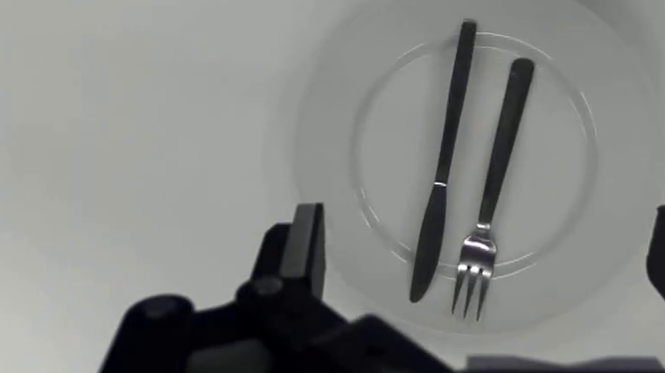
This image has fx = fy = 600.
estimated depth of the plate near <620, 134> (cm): 40
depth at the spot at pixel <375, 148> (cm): 45
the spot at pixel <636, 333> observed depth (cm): 42
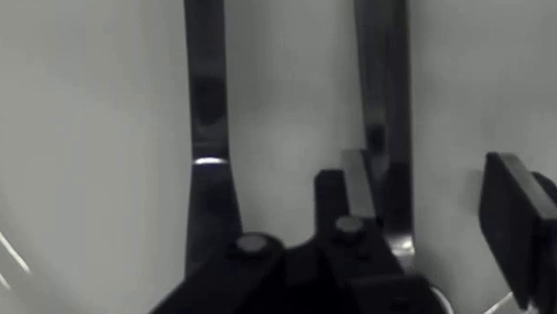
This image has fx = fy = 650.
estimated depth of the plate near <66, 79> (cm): 17
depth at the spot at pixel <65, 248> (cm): 18
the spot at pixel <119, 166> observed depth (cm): 18
